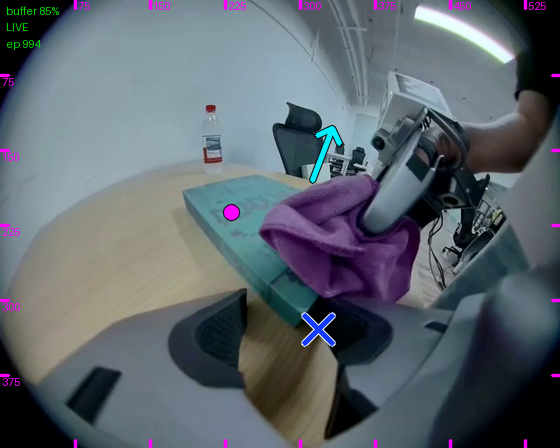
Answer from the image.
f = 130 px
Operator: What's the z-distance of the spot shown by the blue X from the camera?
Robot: 9.0 cm
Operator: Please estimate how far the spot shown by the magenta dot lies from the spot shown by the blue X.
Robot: 15.3 cm
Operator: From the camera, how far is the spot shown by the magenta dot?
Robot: 15.7 cm
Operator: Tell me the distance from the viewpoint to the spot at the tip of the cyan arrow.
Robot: 241.7 cm
